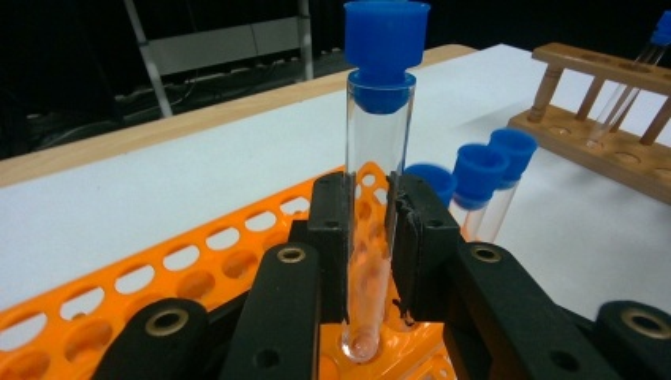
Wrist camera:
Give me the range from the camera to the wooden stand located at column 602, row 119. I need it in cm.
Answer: I'd say 31.0 cm.
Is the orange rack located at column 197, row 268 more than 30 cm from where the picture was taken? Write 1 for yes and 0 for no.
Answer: 0
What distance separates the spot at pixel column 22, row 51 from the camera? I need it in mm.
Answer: Maybe 1367 mm.
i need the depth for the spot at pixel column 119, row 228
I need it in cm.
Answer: It's roughly 25.8 cm from the lens.
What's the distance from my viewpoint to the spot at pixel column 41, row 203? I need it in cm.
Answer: I'd say 28.0 cm.
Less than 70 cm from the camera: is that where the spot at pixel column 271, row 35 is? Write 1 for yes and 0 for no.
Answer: 0
